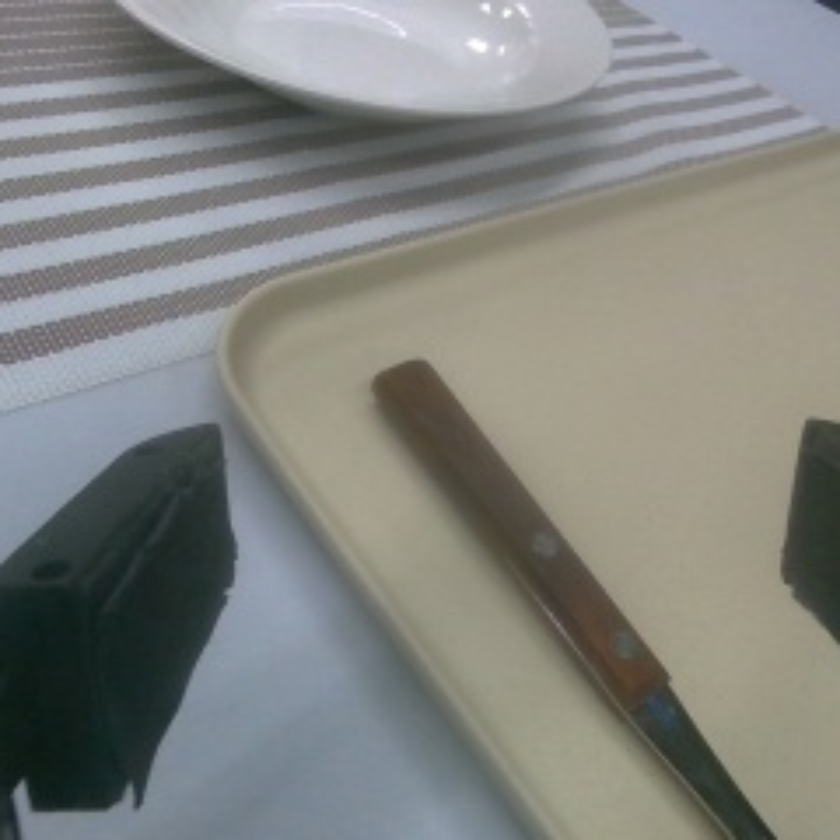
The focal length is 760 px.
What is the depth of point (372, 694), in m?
0.15
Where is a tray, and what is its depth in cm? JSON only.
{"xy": [747, 295], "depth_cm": 27.7}
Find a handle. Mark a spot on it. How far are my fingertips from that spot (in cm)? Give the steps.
Where the fingertips would meet: at (499, 470), depth ≈ 11.4 cm
Handle: at (516, 526), depth ≈ 17.6 cm
Ahead = object depth − fingertip depth = 17.6 − 11.4 = 6.2 cm
Right of the fingertips ≈ 0.9 cm
Down from the fingertips ≈ 1.7 cm
Straight-line distance = √(ahead² + right² + down²) = √(6.2² + 0.9² + 1.7²) = 6.5 cm
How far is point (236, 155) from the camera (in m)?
0.27
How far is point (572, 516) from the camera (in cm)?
19.2
